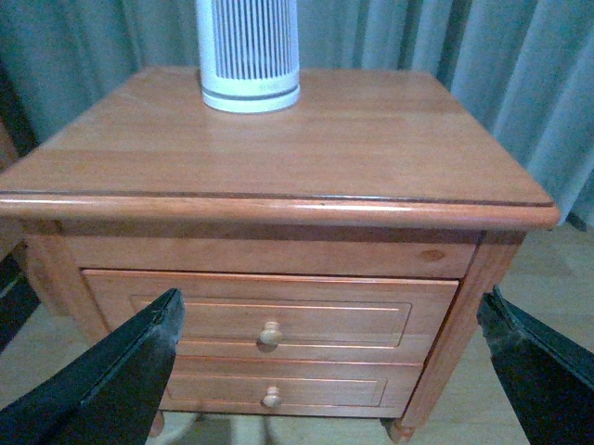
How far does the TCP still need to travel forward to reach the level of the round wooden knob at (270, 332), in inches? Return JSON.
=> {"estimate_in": 8.2}
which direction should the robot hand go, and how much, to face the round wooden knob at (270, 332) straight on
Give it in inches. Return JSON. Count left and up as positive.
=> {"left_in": 1.4, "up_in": -8.8}
